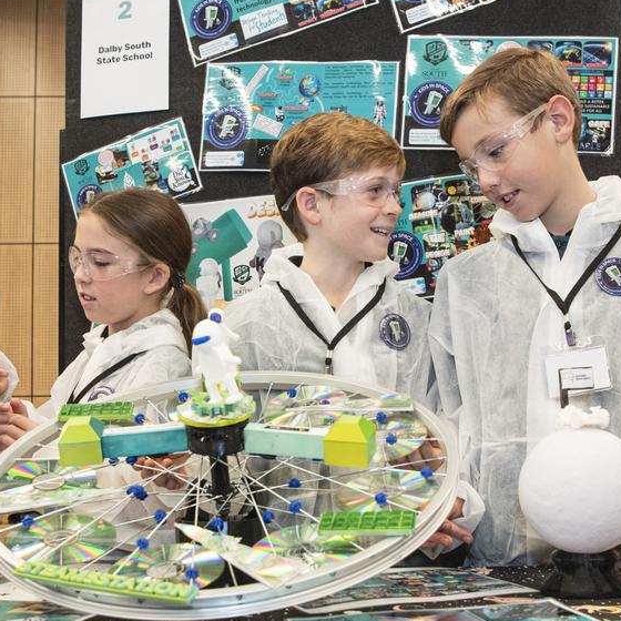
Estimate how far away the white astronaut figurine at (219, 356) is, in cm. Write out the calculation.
Opposite edges: (214, 309), (217, 404)
Physical size ≈ 12.4 cm
Size in the image = √((217 − 214)² + (404 − 309)²) = 95 px
Focal length ≈ 880 px
Distance = focal length × physical size / size in the image = 880 × 12.4 / 95 = 114.9 cm
